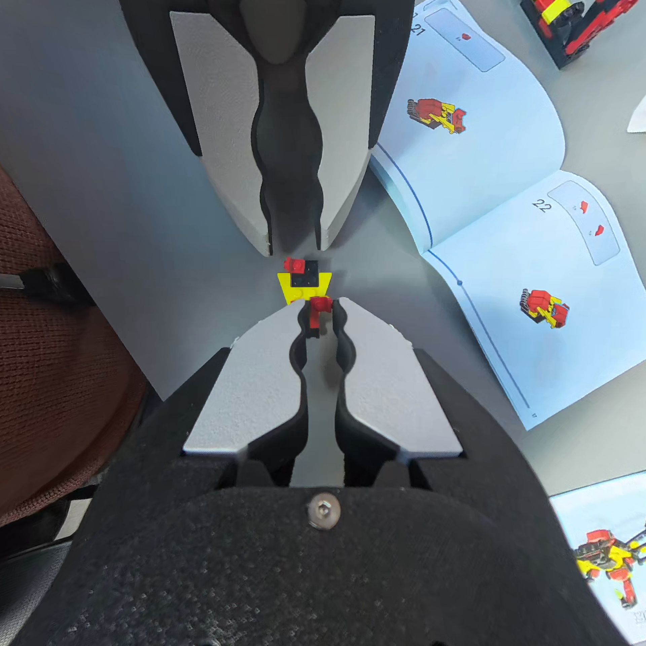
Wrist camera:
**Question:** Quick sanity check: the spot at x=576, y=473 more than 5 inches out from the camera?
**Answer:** yes

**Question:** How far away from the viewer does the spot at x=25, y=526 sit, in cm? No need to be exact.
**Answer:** 38 centimetres

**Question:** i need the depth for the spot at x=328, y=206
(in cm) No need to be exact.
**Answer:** 13 centimetres

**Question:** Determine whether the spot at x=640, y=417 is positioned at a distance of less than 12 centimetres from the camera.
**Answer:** no

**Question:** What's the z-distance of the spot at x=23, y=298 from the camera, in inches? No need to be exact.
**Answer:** 6 inches

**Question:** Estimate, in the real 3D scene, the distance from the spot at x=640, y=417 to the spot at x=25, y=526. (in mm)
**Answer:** 691 millimetres

